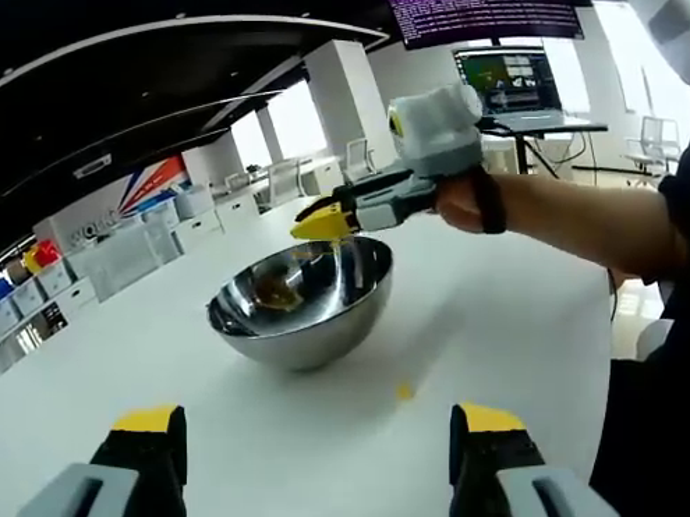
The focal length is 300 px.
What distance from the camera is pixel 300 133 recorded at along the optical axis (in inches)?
204.36

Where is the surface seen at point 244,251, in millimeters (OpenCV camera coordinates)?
(-282, -21, 798)

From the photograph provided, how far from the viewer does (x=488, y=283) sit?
0.348 metres

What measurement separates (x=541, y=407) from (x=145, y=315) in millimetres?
722

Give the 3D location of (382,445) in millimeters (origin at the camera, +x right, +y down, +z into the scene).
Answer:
(32, 142, 191)

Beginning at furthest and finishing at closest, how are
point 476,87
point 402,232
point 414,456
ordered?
point 476,87 > point 402,232 > point 414,456

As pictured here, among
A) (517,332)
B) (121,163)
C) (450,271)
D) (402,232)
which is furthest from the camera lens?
(121,163)

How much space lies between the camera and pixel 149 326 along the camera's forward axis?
493mm

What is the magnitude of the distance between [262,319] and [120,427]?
0.263 meters

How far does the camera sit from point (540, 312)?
26.7 centimetres

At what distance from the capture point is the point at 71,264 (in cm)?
145.5

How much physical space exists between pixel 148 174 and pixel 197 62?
4300 millimetres

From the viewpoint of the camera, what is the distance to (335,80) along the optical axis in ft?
12.192

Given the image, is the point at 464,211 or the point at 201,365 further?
the point at 201,365

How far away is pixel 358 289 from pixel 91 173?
6.769m

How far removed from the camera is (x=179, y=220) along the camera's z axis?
215.7 cm

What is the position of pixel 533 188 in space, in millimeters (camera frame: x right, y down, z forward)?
(173, -64, 225)

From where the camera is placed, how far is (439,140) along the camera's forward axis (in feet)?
0.678

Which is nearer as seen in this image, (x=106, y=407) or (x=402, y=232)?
(x=106, y=407)

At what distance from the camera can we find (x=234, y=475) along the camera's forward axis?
181 millimetres

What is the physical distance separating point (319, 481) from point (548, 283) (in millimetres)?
331

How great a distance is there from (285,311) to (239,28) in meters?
3.544

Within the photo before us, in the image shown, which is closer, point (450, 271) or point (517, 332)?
point (517, 332)
